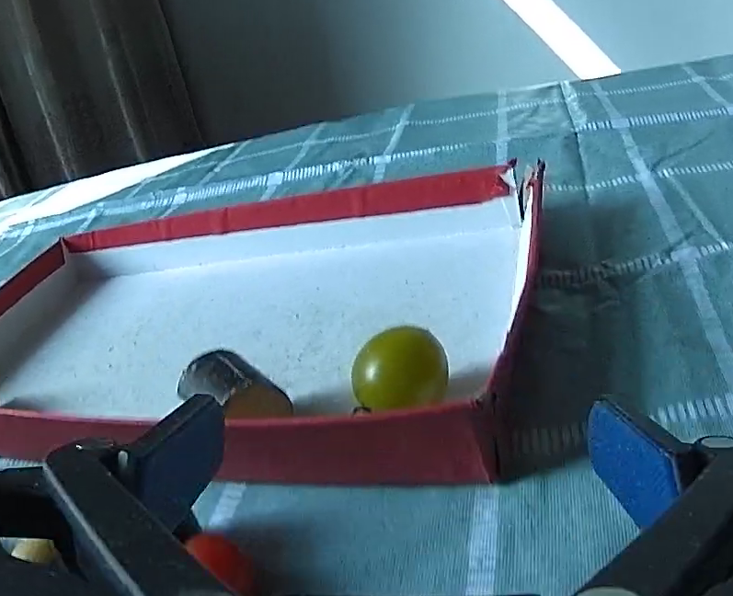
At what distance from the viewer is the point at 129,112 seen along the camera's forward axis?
129.3 centimetres

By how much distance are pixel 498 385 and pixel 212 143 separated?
4.375 feet

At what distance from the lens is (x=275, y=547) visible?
21.1 cm

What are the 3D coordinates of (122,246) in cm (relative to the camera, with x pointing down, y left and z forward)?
(-3.2, 16.3, 43.9)

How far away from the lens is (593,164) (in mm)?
417

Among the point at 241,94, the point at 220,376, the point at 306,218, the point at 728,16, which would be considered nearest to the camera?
the point at 220,376

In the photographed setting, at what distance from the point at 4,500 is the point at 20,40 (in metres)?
1.168

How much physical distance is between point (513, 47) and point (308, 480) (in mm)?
1010

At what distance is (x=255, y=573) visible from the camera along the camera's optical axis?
20.3 centimetres

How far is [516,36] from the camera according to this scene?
1067 millimetres

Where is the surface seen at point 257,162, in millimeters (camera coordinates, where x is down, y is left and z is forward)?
(-123, 101, 616)

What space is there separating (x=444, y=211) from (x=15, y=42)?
0.989 metres

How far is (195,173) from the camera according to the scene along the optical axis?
0.647 meters

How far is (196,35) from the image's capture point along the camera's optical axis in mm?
1326

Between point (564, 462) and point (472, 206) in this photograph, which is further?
point (472, 206)

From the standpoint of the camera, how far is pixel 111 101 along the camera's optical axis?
126.5 centimetres

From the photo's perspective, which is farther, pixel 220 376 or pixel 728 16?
pixel 728 16

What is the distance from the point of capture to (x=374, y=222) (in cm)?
38.2

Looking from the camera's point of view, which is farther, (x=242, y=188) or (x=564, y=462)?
(x=242, y=188)

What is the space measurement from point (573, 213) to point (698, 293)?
4.31 inches

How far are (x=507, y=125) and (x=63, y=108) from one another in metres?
0.921

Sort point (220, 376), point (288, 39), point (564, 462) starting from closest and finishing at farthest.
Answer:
point (564, 462) → point (220, 376) → point (288, 39)

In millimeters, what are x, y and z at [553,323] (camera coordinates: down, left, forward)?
(11, -77, 278)
